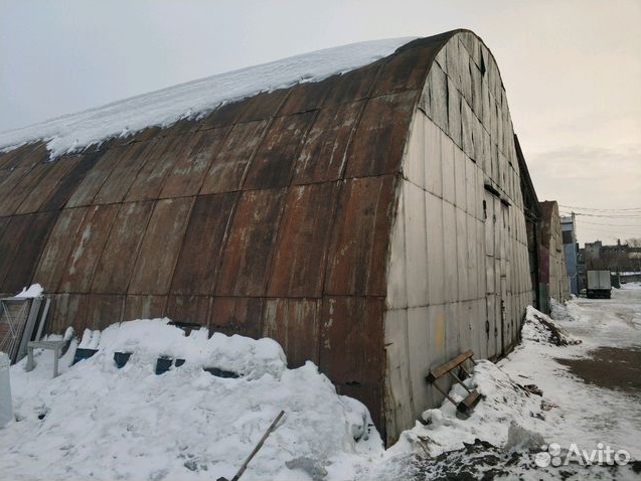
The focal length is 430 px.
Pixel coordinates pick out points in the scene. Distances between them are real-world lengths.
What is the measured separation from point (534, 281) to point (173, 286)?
2383 cm

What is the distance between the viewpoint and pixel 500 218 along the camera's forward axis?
15366 mm

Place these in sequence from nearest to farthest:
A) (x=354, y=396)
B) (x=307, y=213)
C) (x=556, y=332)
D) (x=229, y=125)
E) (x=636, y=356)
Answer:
(x=354, y=396)
(x=307, y=213)
(x=229, y=125)
(x=636, y=356)
(x=556, y=332)

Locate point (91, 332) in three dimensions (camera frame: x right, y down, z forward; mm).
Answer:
(-4866, 1953, 9206)

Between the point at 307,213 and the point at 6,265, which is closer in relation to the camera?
the point at 307,213

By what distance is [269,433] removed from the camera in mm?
5894

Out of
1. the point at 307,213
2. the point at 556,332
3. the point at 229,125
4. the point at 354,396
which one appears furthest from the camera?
the point at 556,332

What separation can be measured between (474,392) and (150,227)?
7.59 m

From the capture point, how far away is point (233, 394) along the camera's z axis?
6627mm

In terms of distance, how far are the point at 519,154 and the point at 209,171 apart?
1764 cm

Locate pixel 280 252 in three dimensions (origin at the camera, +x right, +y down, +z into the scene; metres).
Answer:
(-0.73, 0.21, 7.87)

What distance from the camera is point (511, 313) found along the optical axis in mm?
15961

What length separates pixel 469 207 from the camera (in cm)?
1145

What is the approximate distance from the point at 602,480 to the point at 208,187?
325 inches

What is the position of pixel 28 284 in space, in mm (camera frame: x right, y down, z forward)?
(-7187, 1078, 10687)

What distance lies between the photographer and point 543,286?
1051 inches

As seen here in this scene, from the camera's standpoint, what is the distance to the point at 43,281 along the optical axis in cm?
1052

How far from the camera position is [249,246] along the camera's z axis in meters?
8.26

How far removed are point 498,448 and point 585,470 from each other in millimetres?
1209

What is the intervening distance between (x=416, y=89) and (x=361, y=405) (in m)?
6.11

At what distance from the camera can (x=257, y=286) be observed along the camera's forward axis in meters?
7.80

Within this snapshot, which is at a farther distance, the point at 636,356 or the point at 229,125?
the point at 636,356

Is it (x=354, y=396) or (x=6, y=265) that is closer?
(x=354, y=396)
